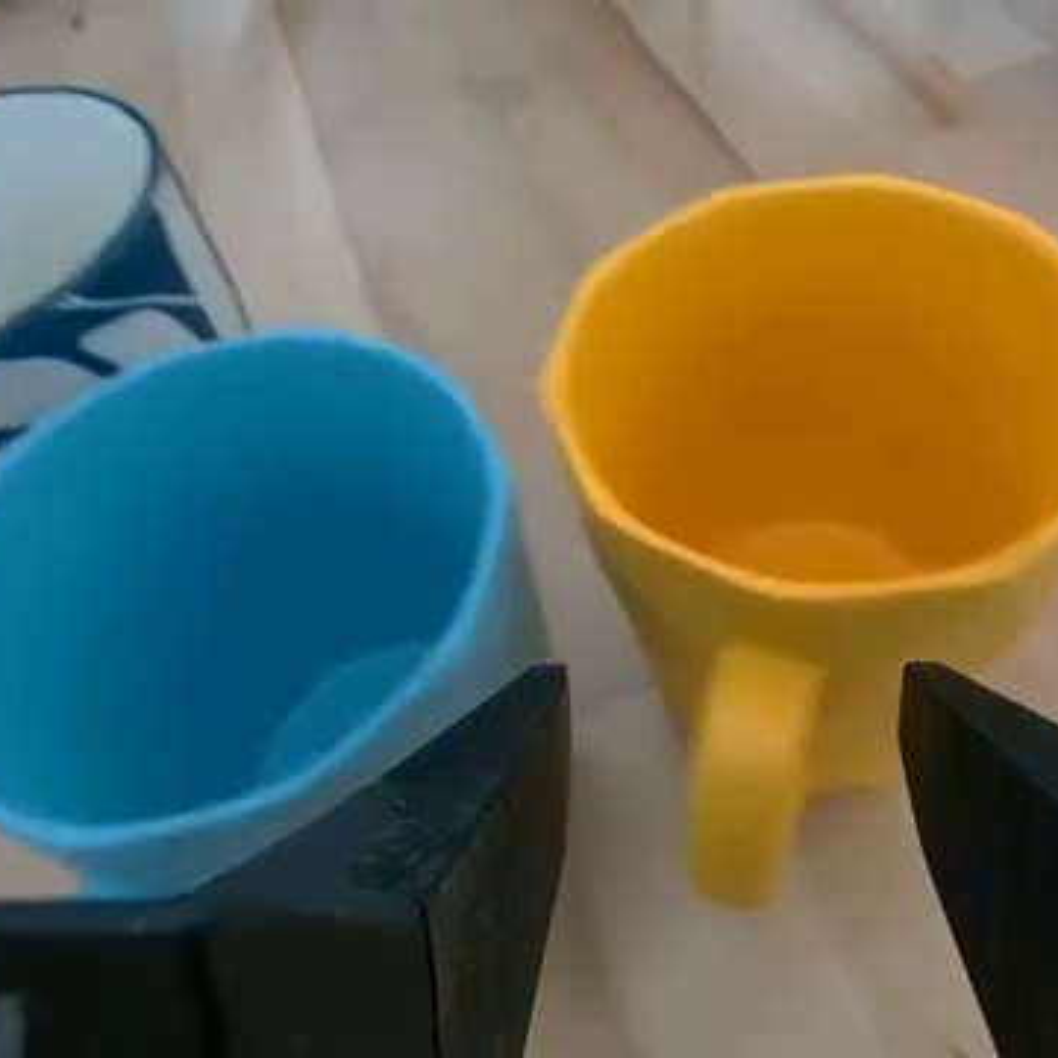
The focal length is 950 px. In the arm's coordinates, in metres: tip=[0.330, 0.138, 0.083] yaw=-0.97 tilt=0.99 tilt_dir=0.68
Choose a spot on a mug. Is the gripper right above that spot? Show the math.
Mug: at (844, 368)
Where the gripper would land: (754, 754)
Offset right in the picture: about 0.023 m
Offset up in the picture: about 0.092 m
Picture right, in the arm's axes = (cos(yaw), sin(yaw)) = (cos(-0.97), sin(-0.97)) = (0.565, -0.825)
Picture up, in the arm's axes = (-sin(yaw), cos(yaw)) = (0.825, 0.565)
Move = offset right * picture right + offset up * picture up = 0.023 * (0.565, -0.825) + 0.092 * (0.825, 0.565) = (0.089, 0.033) m
Target = tip + move = (0.330, 0.138) + (0.089, 0.033) = (0.419, 0.171) m
Distance to move = sqrt(0.089^2 + 0.033^2) = 0.095 m
Lined up (within 0.02 m)? 0.095 >= 0.02, so no
